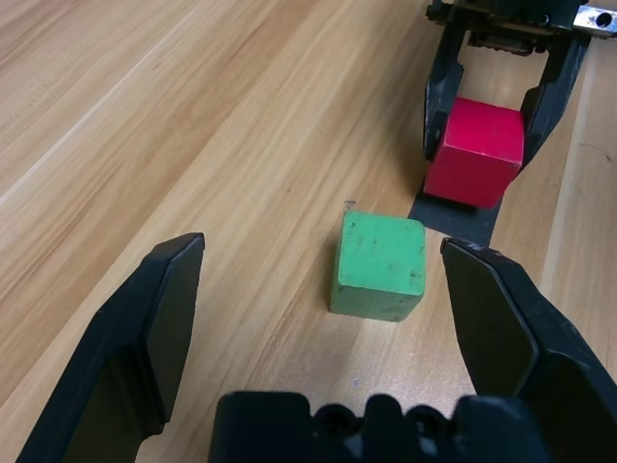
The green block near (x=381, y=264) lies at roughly 7.7 in from the camera.
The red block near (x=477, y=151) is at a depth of 8.5 in.
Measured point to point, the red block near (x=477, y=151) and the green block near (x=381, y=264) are 3.1 in apart.
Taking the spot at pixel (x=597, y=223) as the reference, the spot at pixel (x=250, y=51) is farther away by 2.7 in.
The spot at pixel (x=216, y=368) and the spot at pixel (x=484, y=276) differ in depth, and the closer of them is the spot at pixel (x=484, y=276).
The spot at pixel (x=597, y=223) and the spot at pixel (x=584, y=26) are 4.5 in apart.
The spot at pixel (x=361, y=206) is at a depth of 10.2 in.
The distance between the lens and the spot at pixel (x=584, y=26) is 7.9 in.
